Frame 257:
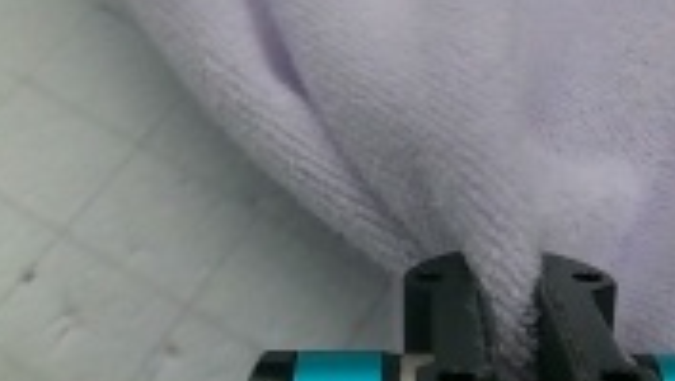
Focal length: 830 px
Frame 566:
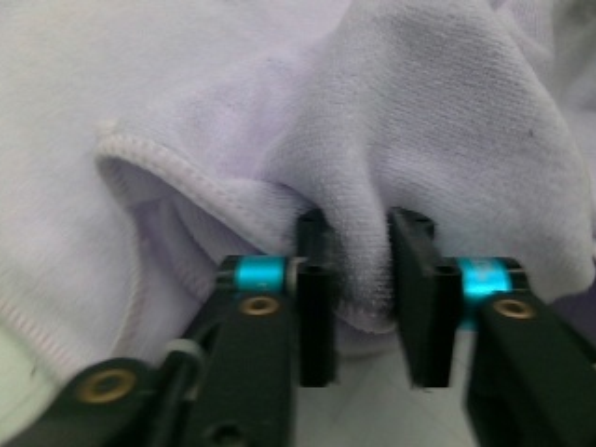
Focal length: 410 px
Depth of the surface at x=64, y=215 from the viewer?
Approximately 14.6 centimetres

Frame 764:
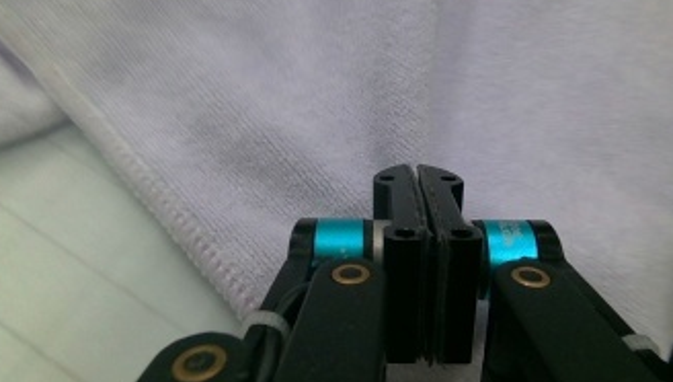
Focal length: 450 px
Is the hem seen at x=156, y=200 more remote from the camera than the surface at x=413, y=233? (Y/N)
Y

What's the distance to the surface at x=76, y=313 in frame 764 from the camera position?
Approximately 10.9 centimetres

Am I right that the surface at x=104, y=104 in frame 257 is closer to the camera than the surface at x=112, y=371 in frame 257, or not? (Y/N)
N

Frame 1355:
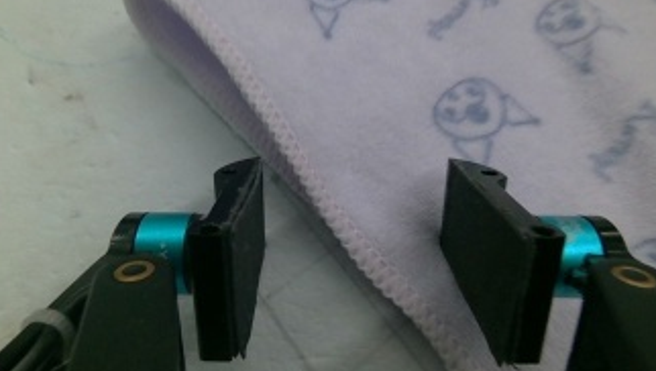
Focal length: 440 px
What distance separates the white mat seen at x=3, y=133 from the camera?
Approximately 11.4 centimetres

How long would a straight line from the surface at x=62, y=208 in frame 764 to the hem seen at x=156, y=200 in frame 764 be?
Approximately 3.5 centimetres

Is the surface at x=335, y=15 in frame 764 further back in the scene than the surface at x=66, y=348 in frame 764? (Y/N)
Y

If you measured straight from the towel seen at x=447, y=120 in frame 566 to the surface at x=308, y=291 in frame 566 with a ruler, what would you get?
Approximately 6.4 centimetres

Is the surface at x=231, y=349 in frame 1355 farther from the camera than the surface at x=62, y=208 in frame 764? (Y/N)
N

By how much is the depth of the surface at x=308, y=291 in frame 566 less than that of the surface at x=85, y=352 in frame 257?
4.6 centimetres

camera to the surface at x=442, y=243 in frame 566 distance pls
Approximately 11.5 centimetres

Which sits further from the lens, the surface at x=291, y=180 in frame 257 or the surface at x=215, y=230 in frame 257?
The surface at x=215, y=230 in frame 257

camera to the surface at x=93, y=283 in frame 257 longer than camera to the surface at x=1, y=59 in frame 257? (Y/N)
N

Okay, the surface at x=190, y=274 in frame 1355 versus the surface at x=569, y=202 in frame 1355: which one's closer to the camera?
The surface at x=190, y=274 in frame 1355

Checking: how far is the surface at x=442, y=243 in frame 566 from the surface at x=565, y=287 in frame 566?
Approximately 3.6 centimetres

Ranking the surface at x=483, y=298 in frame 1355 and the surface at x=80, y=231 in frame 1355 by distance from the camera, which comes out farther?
The surface at x=80, y=231 in frame 1355

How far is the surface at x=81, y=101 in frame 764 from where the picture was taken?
Approximately 11.3 centimetres

